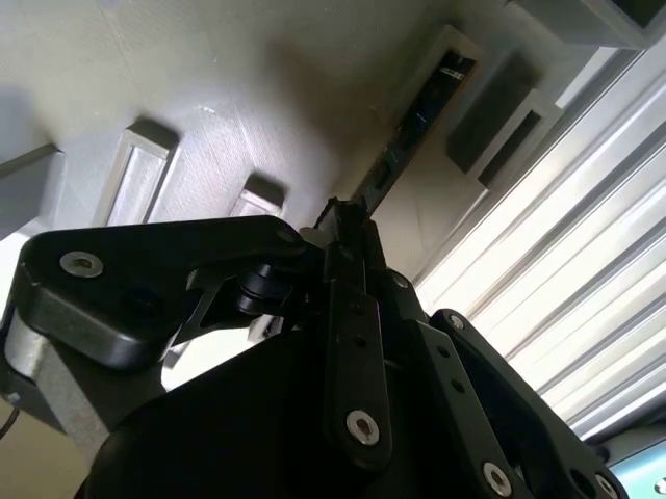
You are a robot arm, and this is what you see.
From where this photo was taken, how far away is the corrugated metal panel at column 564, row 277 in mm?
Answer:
208
